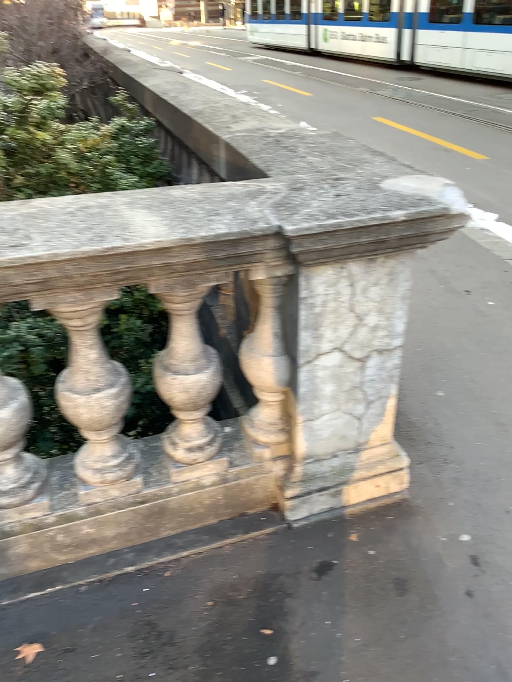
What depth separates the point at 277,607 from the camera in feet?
5.32

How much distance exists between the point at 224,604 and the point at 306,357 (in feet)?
2.48

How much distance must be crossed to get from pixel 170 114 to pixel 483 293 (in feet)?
6.68

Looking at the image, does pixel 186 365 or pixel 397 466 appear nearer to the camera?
pixel 186 365

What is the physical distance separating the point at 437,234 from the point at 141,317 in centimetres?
159

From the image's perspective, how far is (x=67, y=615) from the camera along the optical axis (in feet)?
5.28

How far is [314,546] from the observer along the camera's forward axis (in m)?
1.80

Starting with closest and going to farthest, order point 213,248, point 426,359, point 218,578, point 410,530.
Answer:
point 213,248, point 218,578, point 410,530, point 426,359

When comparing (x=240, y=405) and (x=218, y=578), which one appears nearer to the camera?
(x=218, y=578)

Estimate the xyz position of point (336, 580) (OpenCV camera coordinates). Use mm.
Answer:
(243, 742, 1692)

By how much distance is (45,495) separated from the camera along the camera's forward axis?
5.46 feet

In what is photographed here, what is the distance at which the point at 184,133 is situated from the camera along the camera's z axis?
2791mm

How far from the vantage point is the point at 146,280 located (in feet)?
4.50

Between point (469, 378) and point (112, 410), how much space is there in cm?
170

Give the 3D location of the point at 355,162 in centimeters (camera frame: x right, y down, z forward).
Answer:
(29, -51, 167)

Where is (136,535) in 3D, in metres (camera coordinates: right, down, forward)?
(-0.38, 0.64, 1.79)

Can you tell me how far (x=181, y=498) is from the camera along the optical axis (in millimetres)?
1788

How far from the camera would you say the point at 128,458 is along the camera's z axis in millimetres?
1770

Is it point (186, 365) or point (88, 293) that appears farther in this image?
point (186, 365)

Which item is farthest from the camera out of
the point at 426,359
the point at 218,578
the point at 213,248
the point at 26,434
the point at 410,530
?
the point at 426,359

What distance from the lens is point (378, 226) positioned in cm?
135

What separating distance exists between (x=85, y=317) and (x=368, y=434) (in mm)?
988

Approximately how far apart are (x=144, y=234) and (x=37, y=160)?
5.88ft
